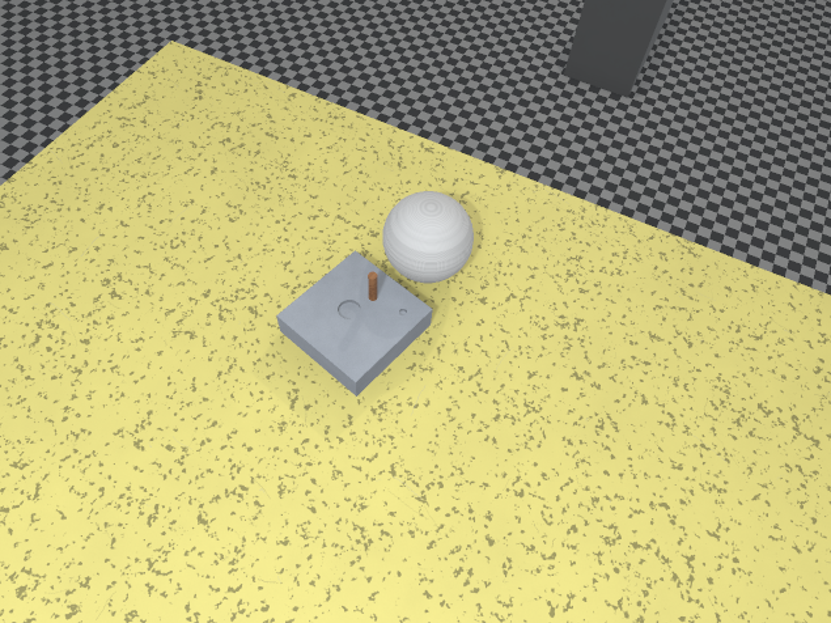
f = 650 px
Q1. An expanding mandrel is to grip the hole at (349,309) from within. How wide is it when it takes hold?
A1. Approximately 16 mm.

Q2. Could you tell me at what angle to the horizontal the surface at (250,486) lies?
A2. Approximately 0 degrees.

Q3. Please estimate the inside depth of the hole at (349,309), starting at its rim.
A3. Approximately 4 mm.

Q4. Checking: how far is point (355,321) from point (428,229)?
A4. Approximately 80 mm.

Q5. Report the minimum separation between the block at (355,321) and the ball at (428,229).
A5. Approximately 7 mm.

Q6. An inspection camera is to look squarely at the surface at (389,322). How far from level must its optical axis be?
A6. Approximately 90 degrees.

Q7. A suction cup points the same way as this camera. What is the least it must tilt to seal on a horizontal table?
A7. Approximately 32 degrees.

